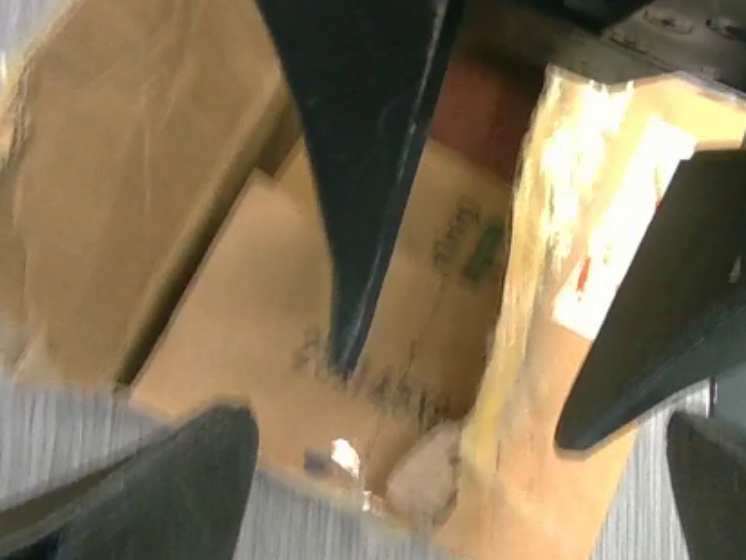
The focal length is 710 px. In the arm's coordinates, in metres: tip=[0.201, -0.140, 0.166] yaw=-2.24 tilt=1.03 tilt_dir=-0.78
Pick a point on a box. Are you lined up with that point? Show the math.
Box: at (124, 241)
Where the gripper would land if lowered straight down: (423, 419)
Offset right in the image ≈ -0.078 m
Offset up in the image ≈ 0.043 m
Image right, in the arm's axes = (cos(yaw), sin(yaw)) = (cos(-2.24), sin(-2.24)) = (-0.620, -0.784)
Image up, in the arm's axes = (-sin(yaw), cos(yaw)) = (0.784, -0.620)
Move = offset right * image right + offset up * image up = -0.078 * (-0.620, -0.784) + 0.043 * (0.784, -0.620) = (0.082, 0.034) m
Target = tip + move = (0.201, -0.140) + (0.082, 0.034) = (0.283, -0.106) m
Distance to move = sqrt(0.082^2 + 0.034^2) = 0.089 m
Lined up (within 0.02 m)? 0.089 >= 0.02, so no
